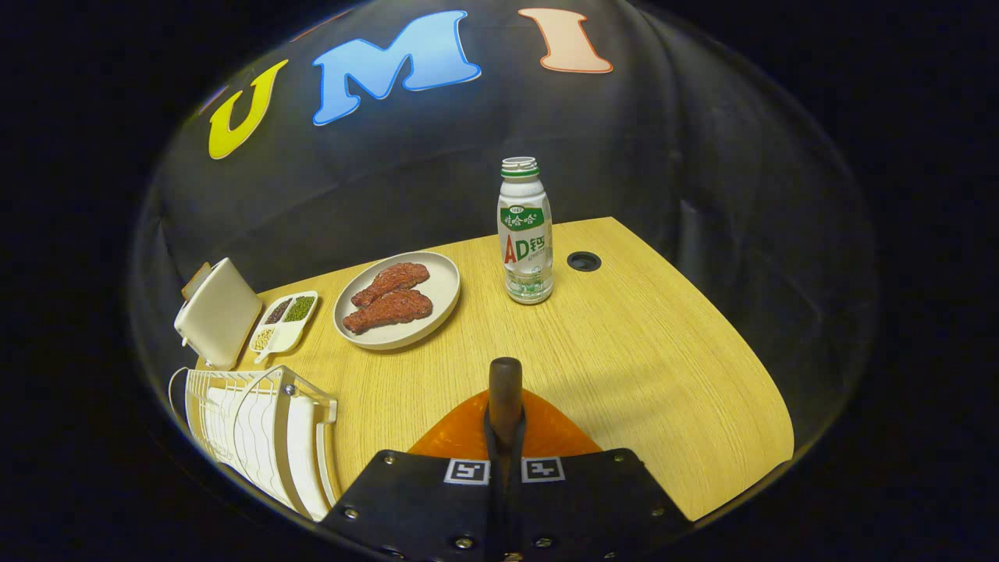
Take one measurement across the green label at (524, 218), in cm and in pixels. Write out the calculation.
Actual size ~ 4.2 cm
Endpoints: (500, 218), (543, 218)
Size in pixels = 543 - 500 = 43 px
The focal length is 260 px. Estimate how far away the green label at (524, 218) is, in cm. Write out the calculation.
Depth = focal length * actual size / size in pixels = 260 * 4.2 / 43 = 25.4 cm
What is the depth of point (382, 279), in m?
0.370
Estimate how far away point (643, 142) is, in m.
0.427
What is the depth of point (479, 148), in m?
0.407
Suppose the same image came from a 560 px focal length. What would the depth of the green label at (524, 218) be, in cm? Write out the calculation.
Depth = focal length * actual size / size in pixels = 560 * 4.2 / 43 = 54.7 cm
